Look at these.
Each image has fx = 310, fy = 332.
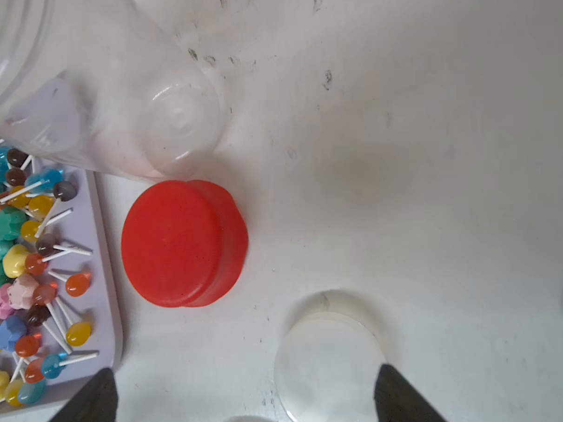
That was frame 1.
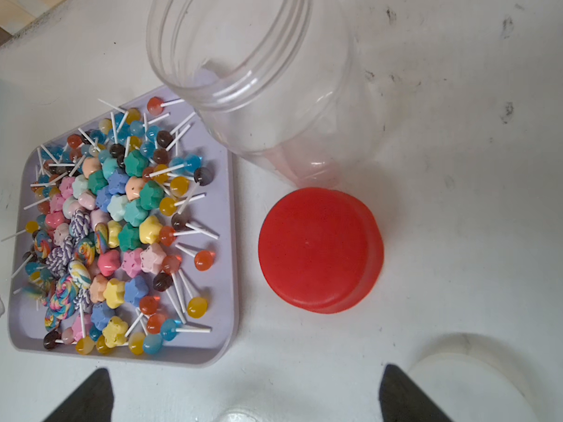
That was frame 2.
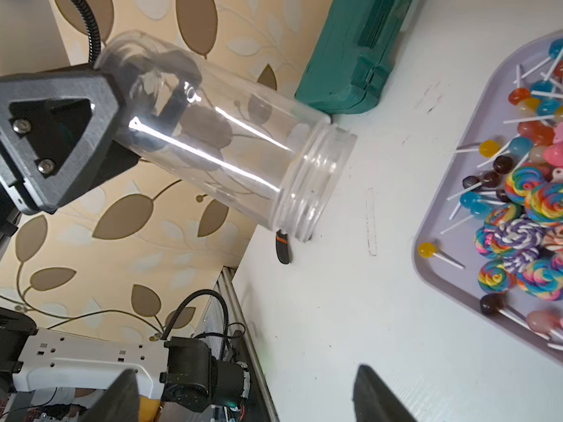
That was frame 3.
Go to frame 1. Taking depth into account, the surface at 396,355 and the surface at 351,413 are 36 millimeters apart.
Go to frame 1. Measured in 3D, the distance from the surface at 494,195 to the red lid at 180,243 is 153 millimeters.
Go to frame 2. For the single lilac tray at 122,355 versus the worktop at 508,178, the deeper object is the single lilac tray.
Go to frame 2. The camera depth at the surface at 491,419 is 164 millimeters.
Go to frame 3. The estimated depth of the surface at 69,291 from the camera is 683 millimeters.
